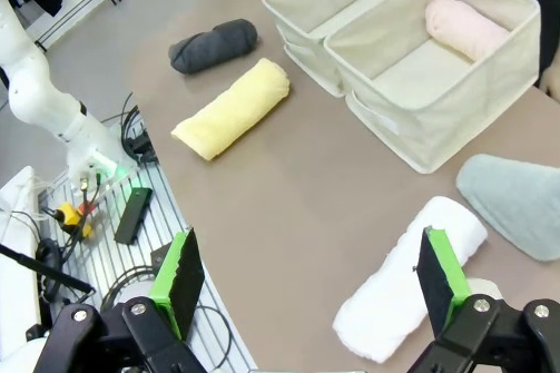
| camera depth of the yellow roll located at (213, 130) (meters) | 0.70 |
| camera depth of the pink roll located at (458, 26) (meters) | 0.62 |
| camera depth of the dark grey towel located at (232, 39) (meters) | 0.86 |
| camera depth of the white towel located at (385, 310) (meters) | 0.41 |
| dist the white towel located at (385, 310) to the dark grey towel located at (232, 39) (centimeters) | 65 |
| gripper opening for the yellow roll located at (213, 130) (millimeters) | 79 |
